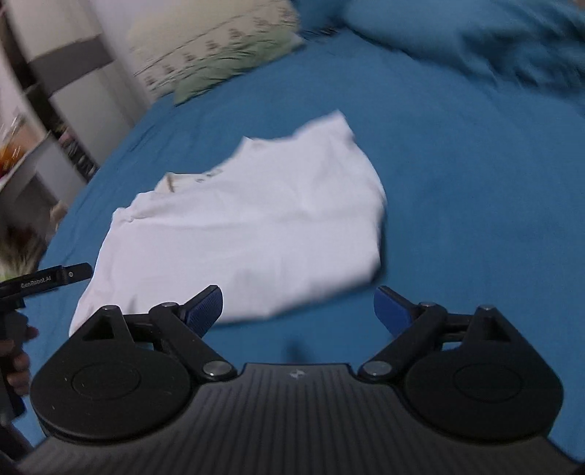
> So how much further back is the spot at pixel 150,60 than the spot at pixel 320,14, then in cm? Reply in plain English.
Taking the spot at pixel 320,14 as the reference, the spot at pixel 150,60 is farther away by 21.3 centimetres.
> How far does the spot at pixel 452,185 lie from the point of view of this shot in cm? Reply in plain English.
The distance from the camera to the spot at pixel 452,185 is 27.8 centimetres.
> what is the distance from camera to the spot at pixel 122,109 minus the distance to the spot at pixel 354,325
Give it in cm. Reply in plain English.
The front-to-back separation from the spot at pixel 354,325 back to the spot at pixel 122,109 is 115.1 centimetres.
